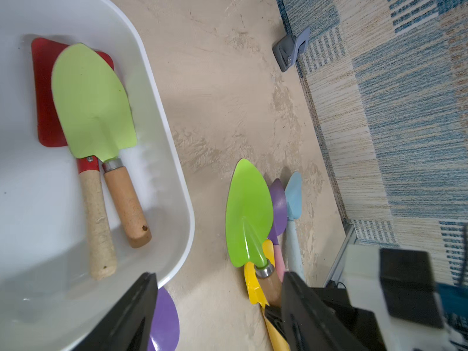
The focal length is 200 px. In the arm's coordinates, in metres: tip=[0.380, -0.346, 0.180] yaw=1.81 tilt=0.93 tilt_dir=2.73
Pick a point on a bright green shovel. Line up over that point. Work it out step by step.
Bright green shovel: pixel (249, 212)
Going straight down, the gripper lands at: (134, 247)
Error right in the picture ~ 0.086 m
Error up in the picture ~ 0.033 m
Picture right, in the arm's axes = (cos(yaw), sin(yaw)) = (cos(1.81), sin(1.81)) = (-0.237, 0.972)
Picture up, in the arm's axes = (-sin(yaw), cos(yaw)) = (-0.972, -0.237)
Move = error right * picture right + error up * picture up = 0.086 * (-0.237, 0.972) + 0.033 * (-0.972, -0.237) = (-0.052, 0.076) m
Goal = tip + move = (0.380, -0.346) + (-0.052, 0.076) = (0.328, -0.270) m
Distance to move = sqrt((-0.052)**2 + 0.076**2) = 0.092 m
Lined up already (within 0.02 m)? 0.092 >= 0.02, so no
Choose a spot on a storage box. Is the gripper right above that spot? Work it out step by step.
Storage box: pixel (154, 155)
Going straight down, the gripper lands at: (134, 247)
Error right in the picture ~ 0.009 m
Error up in the picture ~ 0.091 m
Picture right, in the arm's axes = (cos(yaw), sin(yaw)) = (cos(1.81), sin(1.81)) = (-0.237, 0.972)
Picture up, in the arm's axes = (-sin(yaw), cos(yaw)) = (-0.972, -0.237)
Move = error right * picture right + error up * picture up = 0.009 * (-0.237, 0.972) + 0.091 * (-0.972, -0.237) = (-0.091, -0.013) m
Goal = tip + move = (0.380, -0.346) + (-0.091, -0.013) = (0.289, -0.359) m
Distance to move = sqrt((-0.091)**2 + (-0.013)**2) = 0.092 m
Lined up (within 0.02 m)? 0.092 >= 0.02, so no
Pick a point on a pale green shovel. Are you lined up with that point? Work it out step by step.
Pale green shovel: pixel (92, 101)
Going straight down, the gripper lands at: (134, 247)
Error right in the picture ~ -0.054 m
Error up in the picture ~ 0.128 m
Picture right, in the arm's axes = (cos(yaw), sin(yaw)) = (cos(1.81), sin(1.81)) = (-0.237, 0.972)
Picture up, in the arm's axes = (-sin(yaw), cos(yaw)) = (-0.972, -0.237)
Move = error right * picture right + error up * picture up = -0.054 * (-0.237, 0.972) + 0.128 * (-0.972, -0.237) = (-0.112, -0.083) m
Goal = tip + move = (0.380, -0.346) + (-0.112, -0.083) = (0.268, -0.429) m
Distance to move = sqrt((-0.112)**2 + (-0.083)**2) = 0.139 m
Lined up (within 0.02 m)? 0.139 >= 0.02, so no
